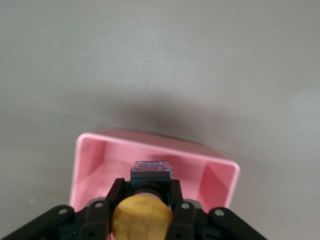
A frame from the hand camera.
Of point <299, 135> and the yellow button near <141, 217>, which lies nearer to the camera?

the yellow button near <141, 217>

Point <200, 140> is how far from the camera in millimeters? A rough figure will do.

~241 mm

What's the camera depth reading for point <168, 75> in millimeters? A rough figure will do.

~227 mm

How far away from the viewer does point <1, 93> sit in millimeters? A rough figure will do.

~228 mm

